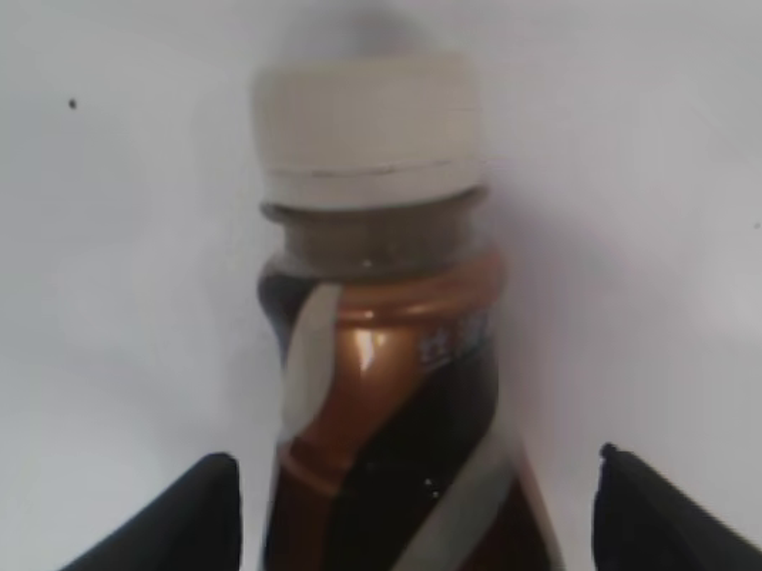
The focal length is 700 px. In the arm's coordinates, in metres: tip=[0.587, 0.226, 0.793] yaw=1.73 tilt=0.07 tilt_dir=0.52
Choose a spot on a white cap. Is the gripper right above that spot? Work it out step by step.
White cap: at (369, 126)
Spot straight below the gripper: (420, 502)
Error right in the image: about -0.007 m
Error up in the image: about 0.065 m
Image right, in the arm's axes = (cos(yaw), sin(yaw)) = (cos(1.73), sin(1.73)) = (-0.159, 0.987)
Image up, in the arm's axes = (-sin(yaw), cos(yaw)) = (-0.987, -0.159)
Move = error right * image right + error up * image up = -0.007 * (-0.159, 0.987) + 0.065 * (-0.987, -0.159) = (-0.063, -0.017) m
Goal = tip + move = (0.587, 0.226) + (-0.063, -0.017) = (0.524, 0.209) m
Distance to move = sqrt((-0.063)^2 + (-0.017)^2) = 0.065 m
Lined up (within 0.02 m)? 0.065 >= 0.02, so no
